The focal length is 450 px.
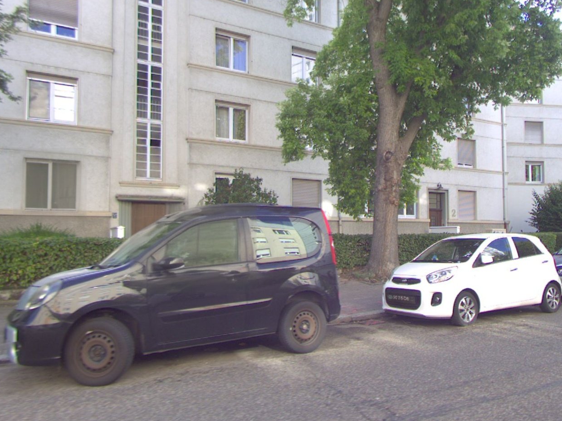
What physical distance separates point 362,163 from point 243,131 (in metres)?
7.48

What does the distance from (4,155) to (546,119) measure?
3595cm

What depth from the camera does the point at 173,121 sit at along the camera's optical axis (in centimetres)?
1843

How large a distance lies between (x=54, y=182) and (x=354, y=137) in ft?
35.2

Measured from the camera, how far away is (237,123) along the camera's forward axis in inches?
790

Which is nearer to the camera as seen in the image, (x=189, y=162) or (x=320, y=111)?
(x=320, y=111)

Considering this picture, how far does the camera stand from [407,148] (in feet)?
46.9

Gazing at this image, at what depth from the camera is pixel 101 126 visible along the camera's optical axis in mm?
16977

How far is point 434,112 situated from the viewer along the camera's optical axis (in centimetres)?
1218

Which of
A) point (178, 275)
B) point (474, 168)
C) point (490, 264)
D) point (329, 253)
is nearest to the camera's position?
point (178, 275)

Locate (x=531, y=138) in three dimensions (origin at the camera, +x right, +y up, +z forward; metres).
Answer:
(19.79, 5.43, 34.23)

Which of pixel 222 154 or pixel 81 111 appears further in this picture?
pixel 222 154

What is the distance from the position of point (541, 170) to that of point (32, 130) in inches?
1347

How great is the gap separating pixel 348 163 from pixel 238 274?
10.3 meters

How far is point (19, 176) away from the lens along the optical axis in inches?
622

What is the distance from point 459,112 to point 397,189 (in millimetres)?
2948

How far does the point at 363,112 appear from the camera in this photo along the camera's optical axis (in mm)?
12063

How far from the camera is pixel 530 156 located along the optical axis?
3395cm

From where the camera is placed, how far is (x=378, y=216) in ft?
40.8

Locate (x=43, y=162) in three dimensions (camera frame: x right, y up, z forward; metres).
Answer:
(-8.37, 1.66, 16.31)

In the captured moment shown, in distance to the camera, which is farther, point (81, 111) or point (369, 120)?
point (81, 111)

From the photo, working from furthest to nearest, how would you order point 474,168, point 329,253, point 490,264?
point 474,168
point 490,264
point 329,253

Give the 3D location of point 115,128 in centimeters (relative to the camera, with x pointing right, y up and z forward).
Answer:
(-628, 302, 1737)
